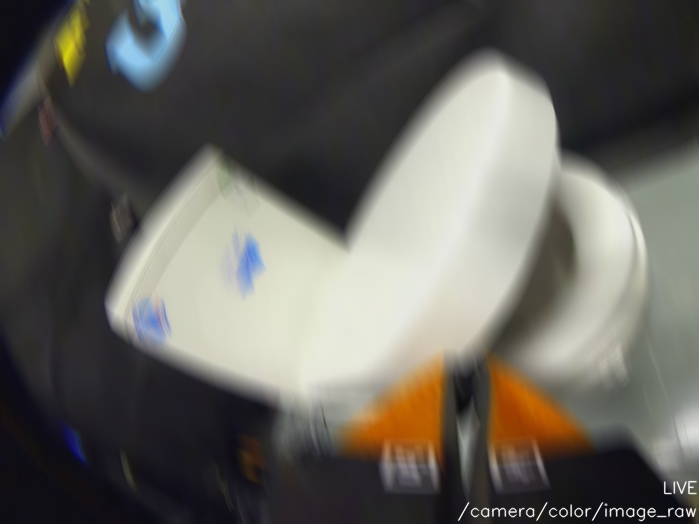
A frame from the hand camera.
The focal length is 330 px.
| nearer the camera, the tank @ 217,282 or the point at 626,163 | The tank @ 217,282. |
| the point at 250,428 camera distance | 124 centimeters. |
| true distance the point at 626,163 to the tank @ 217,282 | 95 centimeters. |
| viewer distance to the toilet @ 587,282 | 22 centimeters. |
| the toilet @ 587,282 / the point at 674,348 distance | 41 centimeters. |
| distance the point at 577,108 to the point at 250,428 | 174 centimeters. |
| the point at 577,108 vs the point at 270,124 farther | The point at 270,124. |
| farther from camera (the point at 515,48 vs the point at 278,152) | The point at 278,152. |
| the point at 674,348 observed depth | 34 centimeters. |
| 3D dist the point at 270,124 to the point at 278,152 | 9 centimeters. |
